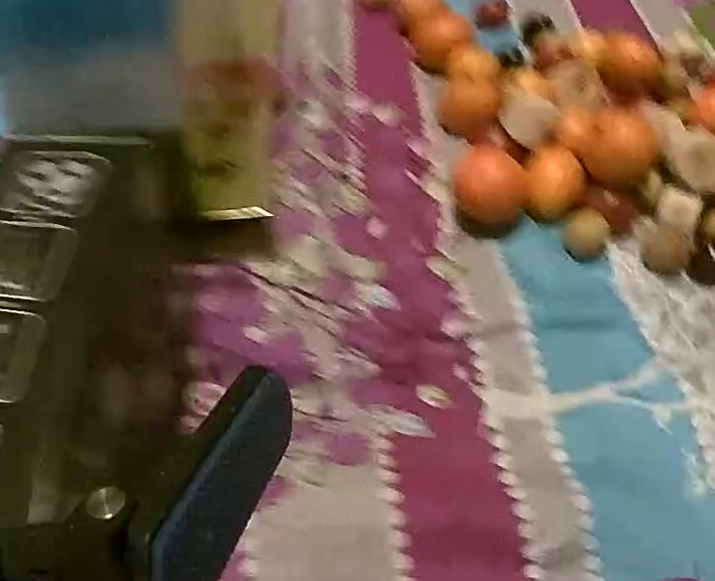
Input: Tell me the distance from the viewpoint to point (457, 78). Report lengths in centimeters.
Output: That's 36.8 centimeters.
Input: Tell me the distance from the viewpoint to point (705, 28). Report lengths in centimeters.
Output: That's 43.8 centimeters.
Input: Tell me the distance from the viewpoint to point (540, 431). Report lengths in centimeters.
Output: That's 24.9 centimeters.
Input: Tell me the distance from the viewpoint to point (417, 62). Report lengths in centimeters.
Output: That's 41.2 centimeters.
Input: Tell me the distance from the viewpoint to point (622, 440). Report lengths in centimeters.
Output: That's 24.2 centimeters.
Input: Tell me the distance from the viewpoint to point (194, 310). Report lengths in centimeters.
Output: That's 28.4 centimeters.
